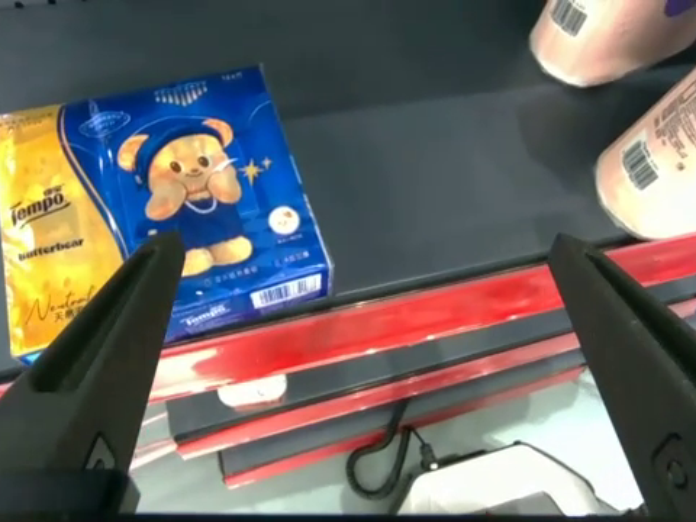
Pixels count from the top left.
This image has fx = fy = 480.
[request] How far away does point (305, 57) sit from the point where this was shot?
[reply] approx. 35.3 cm
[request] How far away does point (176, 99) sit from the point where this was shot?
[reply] approx. 26.8 cm
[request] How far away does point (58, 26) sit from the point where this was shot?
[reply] approx. 34.3 cm
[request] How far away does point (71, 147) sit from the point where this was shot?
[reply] approx. 25.0 cm
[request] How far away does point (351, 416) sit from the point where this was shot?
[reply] approx. 104.4 cm
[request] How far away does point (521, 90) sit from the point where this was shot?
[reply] approx. 36.0 cm
